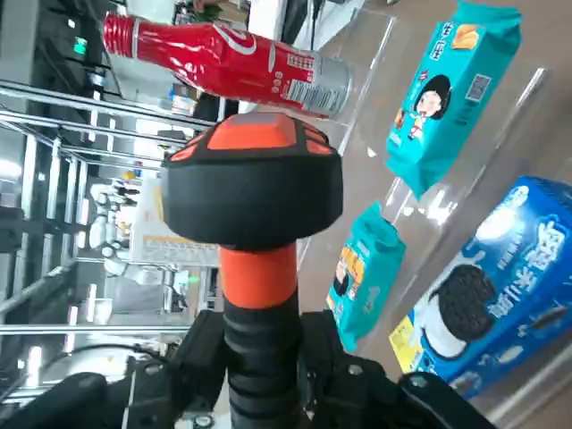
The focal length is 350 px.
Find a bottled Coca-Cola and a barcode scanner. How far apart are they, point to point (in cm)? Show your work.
Bottled Coca-Cola: at (224, 61), depth ≈ 25.1 cm
Barcode scanner: at (255, 232), depth ≈ 8.9 cm
Gap in the image plane ≈ 12.4 cm
Depth gap = 25.1 - 8.9 = 16.2 cm
Straight-line distance = √(gap in the image plane² + depth gap²) = √(12.4² + 16.2²) = 20.4 cm
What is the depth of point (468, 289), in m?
0.234
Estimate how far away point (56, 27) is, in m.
5.506
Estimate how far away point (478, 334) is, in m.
0.222
